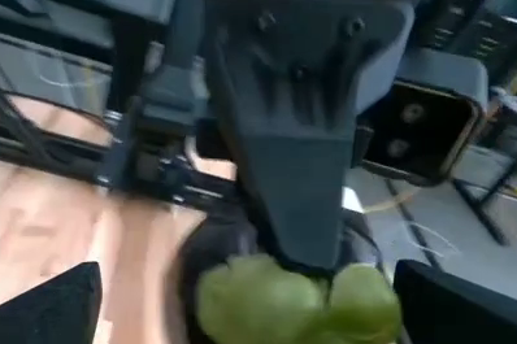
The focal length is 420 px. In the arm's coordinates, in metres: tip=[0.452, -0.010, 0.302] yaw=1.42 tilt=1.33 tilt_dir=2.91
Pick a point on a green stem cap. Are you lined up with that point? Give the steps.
Green stem cap: pixel (296, 329)
Where the gripper would land if lowered straight down: (255, 276)
Error right in the image ≈ 0.011 m
Error up in the image ≈ -0.012 m
Image right, in the arm's axes = (cos(yaw), sin(yaw)) = (cos(1.42), sin(1.42)) = (0.150, 0.989)
Image up, in the arm's axes = (-sin(yaw), cos(yaw)) = (-0.989, 0.150)
Move = error right * image right + error up * image up = 0.011 * (0.150, 0.989) + (-0.012) * (-0.989, 0.150) = (0.014, 0.009) m
Target = tip + move = (0.452, -0.010) + (0.014, 0.009) = (0.466, -0.001) m
Length of the move = sqrt(0.014^2 + 0.009^2) = 0.017 m
Lined up (within 0.02 m)? 0.017 < 0.02, so yes
